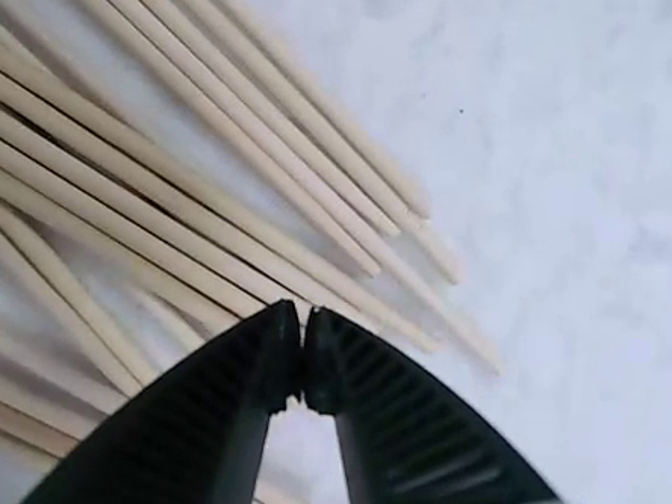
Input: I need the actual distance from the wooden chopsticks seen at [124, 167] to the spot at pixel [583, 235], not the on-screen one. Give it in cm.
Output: about 13 cm
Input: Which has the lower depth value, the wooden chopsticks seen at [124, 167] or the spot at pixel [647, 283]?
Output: the wooden chopsticks seen at [124, 167]
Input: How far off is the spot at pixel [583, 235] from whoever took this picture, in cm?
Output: about 21 cm
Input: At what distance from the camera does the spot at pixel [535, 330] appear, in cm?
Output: about 20 cm
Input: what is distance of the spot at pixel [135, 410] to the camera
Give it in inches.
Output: about 4 in
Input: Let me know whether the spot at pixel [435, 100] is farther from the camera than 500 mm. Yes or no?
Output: no
